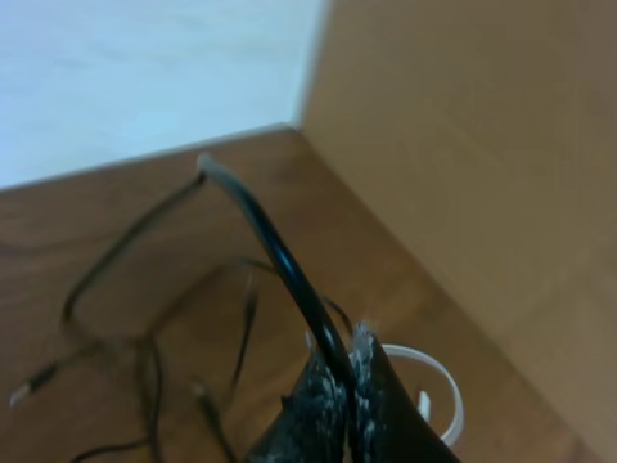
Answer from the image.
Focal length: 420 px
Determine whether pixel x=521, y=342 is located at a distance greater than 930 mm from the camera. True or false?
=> false
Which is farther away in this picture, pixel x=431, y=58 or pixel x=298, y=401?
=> pixel x=431, y=58
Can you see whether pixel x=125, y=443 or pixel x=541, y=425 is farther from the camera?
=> pixel x=541, y=425
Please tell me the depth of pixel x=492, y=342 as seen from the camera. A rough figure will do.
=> approximately 455 mm
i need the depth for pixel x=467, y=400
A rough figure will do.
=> approximately 402 mm
